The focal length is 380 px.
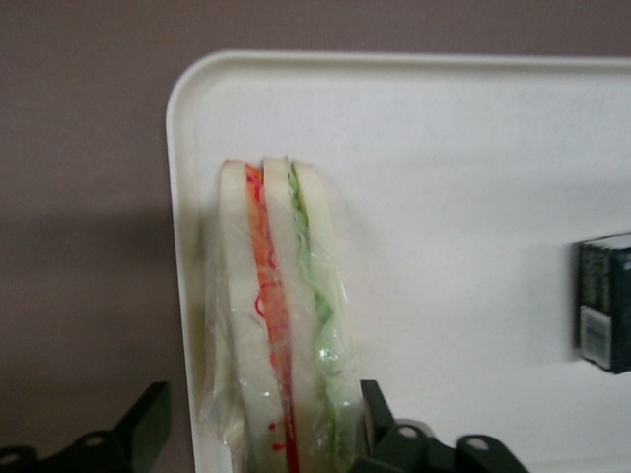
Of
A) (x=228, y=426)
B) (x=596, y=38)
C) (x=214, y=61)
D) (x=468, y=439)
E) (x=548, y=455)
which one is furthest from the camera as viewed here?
(x=548, y=455)

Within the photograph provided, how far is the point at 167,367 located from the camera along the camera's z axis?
0.711ft

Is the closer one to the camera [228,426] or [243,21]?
[228,426]

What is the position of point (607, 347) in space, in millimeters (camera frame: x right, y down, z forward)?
(156, 57, 205)

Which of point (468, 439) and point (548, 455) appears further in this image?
point (548, 455)

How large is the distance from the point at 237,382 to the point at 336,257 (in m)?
0.092

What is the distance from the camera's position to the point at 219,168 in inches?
7.77

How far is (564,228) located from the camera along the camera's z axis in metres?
0.223

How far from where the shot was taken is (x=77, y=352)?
210 millimetres

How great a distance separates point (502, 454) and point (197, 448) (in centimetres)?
18.3

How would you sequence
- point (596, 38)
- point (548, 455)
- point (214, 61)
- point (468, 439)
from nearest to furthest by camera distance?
point (468, 439) → point (214, 61) → point (596, 38) → point (548, 455)

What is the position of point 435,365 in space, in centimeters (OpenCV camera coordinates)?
(7.1, 7.5, 23.0)

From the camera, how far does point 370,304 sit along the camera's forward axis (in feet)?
0.719

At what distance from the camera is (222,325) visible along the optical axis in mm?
159

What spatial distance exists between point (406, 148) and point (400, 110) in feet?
0.065

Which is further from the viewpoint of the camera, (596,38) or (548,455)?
(548,455)

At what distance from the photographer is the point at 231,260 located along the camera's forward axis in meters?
0.163

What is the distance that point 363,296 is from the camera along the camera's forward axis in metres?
0.218

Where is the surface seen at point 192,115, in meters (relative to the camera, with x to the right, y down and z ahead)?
(-0.063, -0.063, 0.191)

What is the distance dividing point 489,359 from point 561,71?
0.555ft

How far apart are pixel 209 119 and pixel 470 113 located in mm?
138

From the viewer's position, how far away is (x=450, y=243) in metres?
0.218

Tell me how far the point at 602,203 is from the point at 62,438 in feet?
1.118
